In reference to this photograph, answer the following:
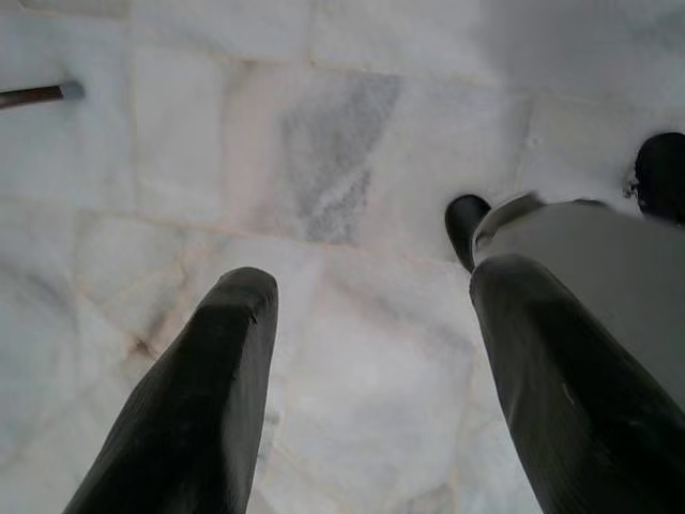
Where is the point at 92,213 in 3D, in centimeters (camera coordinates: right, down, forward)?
(-42.2, -7.1, 71.9)

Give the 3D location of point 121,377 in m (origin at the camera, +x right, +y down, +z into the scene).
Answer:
(-0.409, 0.219, 0.786)

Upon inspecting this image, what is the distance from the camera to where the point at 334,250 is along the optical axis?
2.185 ft

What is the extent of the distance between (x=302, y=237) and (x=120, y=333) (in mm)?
381

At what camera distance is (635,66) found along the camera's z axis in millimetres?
563

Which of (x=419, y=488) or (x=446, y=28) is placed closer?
(x=446, y=28)

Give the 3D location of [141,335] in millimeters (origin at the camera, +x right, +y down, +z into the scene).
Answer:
(-356, 137, 755)

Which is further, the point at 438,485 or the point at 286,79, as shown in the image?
the point at 438,485

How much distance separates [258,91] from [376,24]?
190mm

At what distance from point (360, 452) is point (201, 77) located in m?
0.65

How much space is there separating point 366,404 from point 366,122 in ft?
1.45

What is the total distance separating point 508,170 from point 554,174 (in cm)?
6.3

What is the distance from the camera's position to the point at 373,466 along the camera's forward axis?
733 mm

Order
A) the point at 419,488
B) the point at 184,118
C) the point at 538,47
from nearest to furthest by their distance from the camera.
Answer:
1. the point at 538,47
2. the point at 184,118
3. the point at 419,488

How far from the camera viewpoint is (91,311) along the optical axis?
2.507 ft

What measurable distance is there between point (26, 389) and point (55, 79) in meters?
0.58

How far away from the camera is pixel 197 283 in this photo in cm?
71.2

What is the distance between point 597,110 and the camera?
0.58 metres

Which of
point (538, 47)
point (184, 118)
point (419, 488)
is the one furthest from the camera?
point (419, 488)

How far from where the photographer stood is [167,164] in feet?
2.22

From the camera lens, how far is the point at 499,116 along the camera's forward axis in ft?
1.96

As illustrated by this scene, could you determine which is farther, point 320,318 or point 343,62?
point 320,318

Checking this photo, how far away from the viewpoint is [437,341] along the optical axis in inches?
26.43
